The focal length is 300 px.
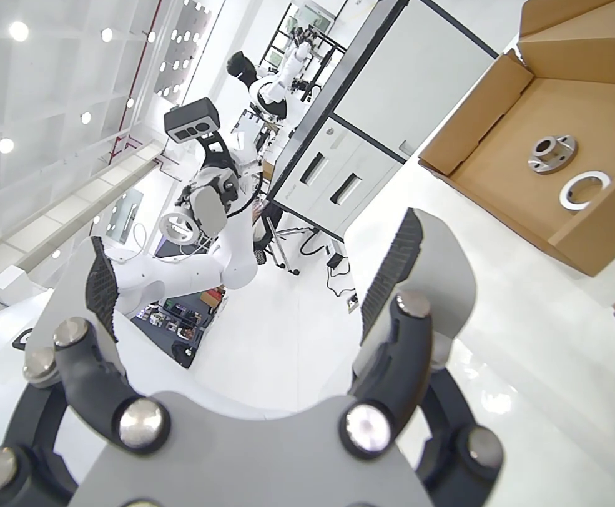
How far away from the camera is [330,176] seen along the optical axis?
3.208ft

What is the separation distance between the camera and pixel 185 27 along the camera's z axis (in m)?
5.023

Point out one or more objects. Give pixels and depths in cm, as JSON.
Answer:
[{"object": "hub", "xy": [552, 154], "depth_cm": 39.4}]

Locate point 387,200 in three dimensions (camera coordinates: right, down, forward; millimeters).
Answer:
(181, -126, 737)

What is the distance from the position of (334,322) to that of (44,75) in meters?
4.941

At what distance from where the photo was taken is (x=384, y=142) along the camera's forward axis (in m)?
0.947

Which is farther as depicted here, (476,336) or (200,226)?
(476,336)

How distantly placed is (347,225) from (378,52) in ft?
1.805

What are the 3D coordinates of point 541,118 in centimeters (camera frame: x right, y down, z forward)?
(34.0, -19.5, 45.3)

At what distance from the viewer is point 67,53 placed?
3476 mm

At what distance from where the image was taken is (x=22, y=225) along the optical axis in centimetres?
432.8

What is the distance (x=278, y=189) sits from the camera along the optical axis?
0.992 meters

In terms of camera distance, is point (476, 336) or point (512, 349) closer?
point (512, 349)

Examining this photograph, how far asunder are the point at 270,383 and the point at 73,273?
2.582 meters

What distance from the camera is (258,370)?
9.095 ft

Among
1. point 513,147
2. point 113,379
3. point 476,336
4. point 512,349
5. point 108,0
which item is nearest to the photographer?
point 113,379

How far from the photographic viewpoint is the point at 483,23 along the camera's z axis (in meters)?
2.036

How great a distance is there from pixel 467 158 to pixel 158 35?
678.8cm
